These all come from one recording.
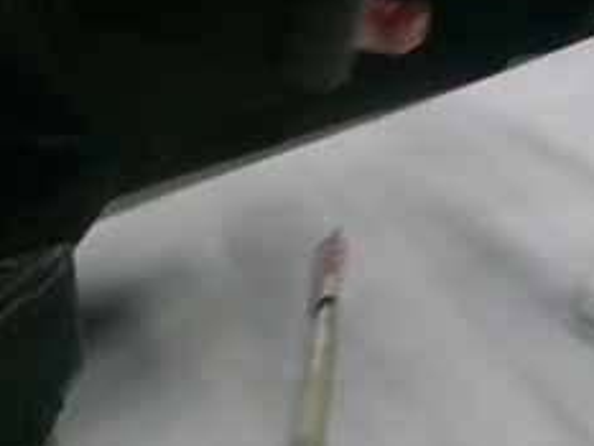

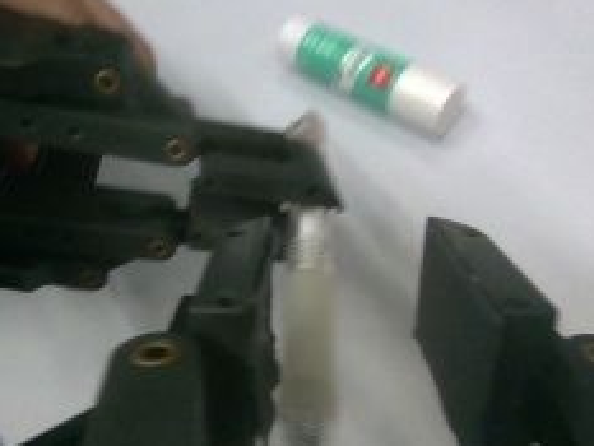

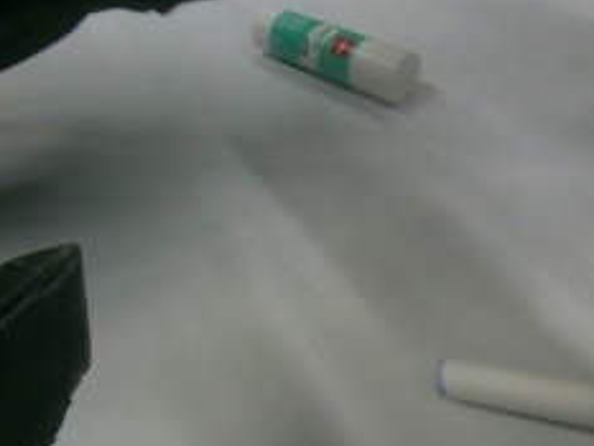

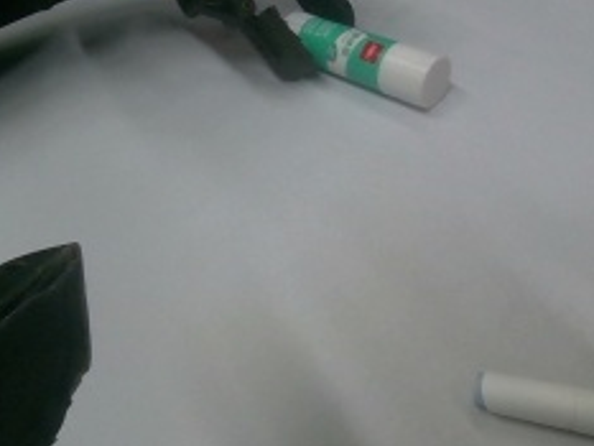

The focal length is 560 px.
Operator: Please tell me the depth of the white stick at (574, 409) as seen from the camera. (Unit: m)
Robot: 0.16 m
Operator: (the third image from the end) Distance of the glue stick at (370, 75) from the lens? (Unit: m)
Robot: 0.26 m
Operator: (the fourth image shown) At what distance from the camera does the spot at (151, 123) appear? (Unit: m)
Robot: 0.31 m
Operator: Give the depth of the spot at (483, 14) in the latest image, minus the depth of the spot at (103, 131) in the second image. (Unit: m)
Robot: 0.19 m
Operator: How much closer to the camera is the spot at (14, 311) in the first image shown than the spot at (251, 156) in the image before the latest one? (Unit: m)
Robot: 0.20 m
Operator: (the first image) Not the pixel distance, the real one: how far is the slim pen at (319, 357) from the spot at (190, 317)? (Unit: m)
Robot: 0.08 m
